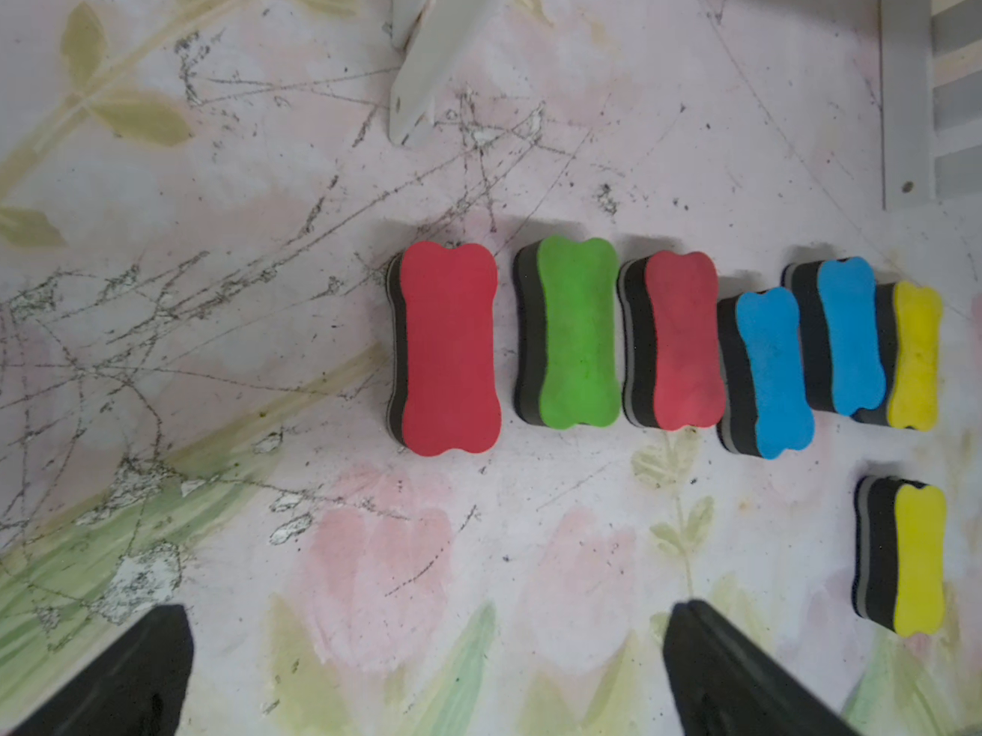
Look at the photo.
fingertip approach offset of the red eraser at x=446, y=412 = 8.8 centimetres
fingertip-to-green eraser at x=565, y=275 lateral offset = right by 5.3 centimetres
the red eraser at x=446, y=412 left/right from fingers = right by 0.6 centimetres
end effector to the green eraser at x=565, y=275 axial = 12.5 centimetres
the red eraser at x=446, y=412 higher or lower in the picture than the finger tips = higher
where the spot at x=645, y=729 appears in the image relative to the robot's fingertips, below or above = below
